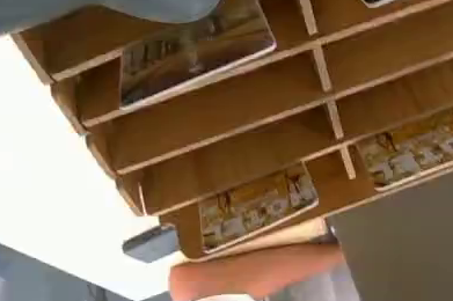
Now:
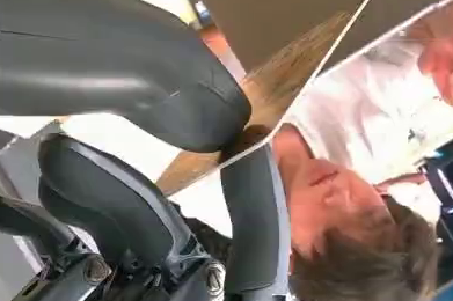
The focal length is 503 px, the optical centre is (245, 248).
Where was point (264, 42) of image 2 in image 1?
out of view
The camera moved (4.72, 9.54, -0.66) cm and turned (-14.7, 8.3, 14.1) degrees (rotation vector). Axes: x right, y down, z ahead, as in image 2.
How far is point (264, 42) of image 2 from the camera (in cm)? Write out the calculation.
Match in image 1: out of view, so can't triangulate
Depth ≈ 35.6 cm
